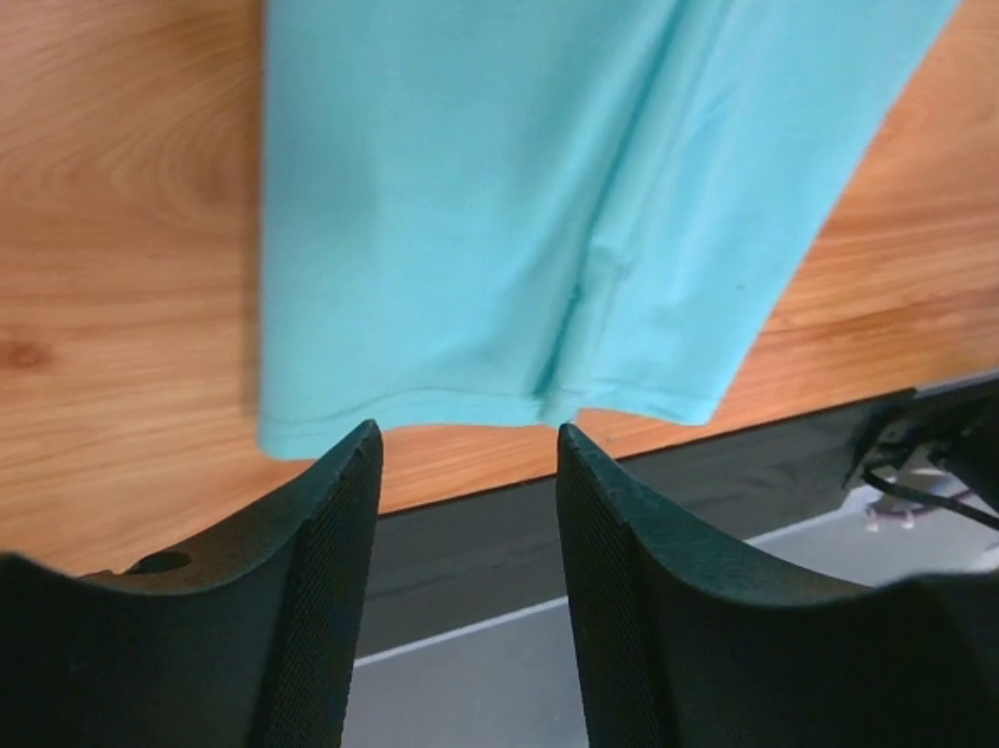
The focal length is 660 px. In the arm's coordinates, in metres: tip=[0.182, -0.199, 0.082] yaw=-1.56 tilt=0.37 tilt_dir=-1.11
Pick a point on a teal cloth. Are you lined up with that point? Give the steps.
Teal cloth: pixel (559, 163)
Going straight down, the gripper lands at: (387, 262)
Offset right in the picture ≈ 0.056 m
Offset up in the picture ≈ 0.024 m
Picture right, in the arm's axes = (cos(yaw), sin(yaw)) = (cos(-1.56), sin(-1.56)) = (0.011, -1.000)
Picture up, in the arm's axes = (-sin(yaw), cos(yaw)) = (1.000, 0.011)
Move = offset right * picture right + offset up * picture up = 0.056 * (0.011, -1.000) + 0.024 * (1.000, 0.011) = (0.025, -0.056) m
Target = tip + move = (0.182, -0.199) + (0.025, -0.056) = (0.207, -0.255) m
Distance to move = sqrt(0.025^2 + (-0.056)^2) = 0.061 m
Lined up (within 0.02 m)? 0.061 >= 0.02, so no
